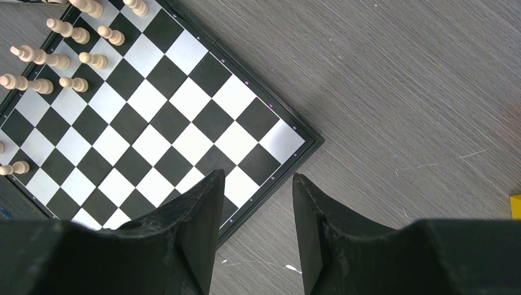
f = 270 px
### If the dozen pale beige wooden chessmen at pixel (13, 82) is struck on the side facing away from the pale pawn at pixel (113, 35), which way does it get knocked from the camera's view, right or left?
Right

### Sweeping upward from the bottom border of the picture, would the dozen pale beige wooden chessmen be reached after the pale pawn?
No

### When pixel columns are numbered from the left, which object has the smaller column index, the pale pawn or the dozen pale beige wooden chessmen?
The dozen pale beige wooden chessmen

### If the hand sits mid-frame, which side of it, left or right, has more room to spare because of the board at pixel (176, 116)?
Right

